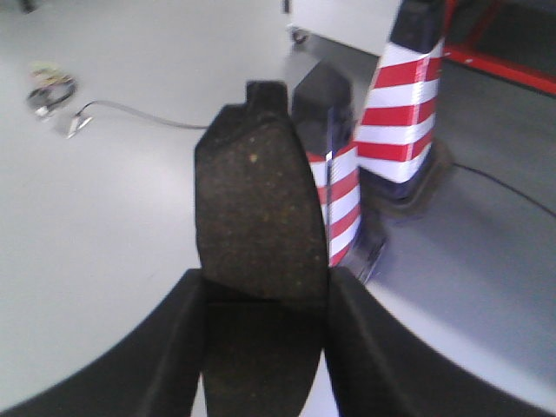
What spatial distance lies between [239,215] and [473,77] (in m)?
1.759

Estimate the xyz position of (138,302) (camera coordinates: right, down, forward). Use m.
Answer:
(-0.357, 0.312, 1.210)

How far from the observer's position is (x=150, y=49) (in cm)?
192.4

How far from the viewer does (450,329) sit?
1.096 m

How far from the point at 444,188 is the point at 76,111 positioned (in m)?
1.393

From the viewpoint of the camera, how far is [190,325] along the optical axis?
10.8 centimetres

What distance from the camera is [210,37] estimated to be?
6.349ft

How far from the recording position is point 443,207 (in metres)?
1.321

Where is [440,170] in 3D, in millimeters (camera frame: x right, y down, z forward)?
(555, -66, 1366)

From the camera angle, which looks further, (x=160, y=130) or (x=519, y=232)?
(x=160, y=130)

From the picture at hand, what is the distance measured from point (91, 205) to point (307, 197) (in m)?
1.435

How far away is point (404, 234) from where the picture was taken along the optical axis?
128.0 centimetres

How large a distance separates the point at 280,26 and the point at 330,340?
198.2cm

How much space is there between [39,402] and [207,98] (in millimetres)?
1690

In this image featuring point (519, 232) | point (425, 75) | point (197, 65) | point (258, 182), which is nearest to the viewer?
point (258, 182)

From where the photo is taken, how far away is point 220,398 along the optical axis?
143 millimetres

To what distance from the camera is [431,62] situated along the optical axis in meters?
1.024

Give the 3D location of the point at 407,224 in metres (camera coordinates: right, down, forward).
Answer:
(0.426, 0.100, 1.299)

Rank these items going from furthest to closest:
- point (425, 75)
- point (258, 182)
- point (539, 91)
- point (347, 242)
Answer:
point (539, 91), point (347, 242), point (425, 75), point (258, 182)

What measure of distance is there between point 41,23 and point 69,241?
1.350m

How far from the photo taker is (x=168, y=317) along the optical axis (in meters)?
0.104

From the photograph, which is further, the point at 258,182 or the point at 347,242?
the point at 347,242

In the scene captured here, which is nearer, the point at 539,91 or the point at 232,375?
the point at 232,375
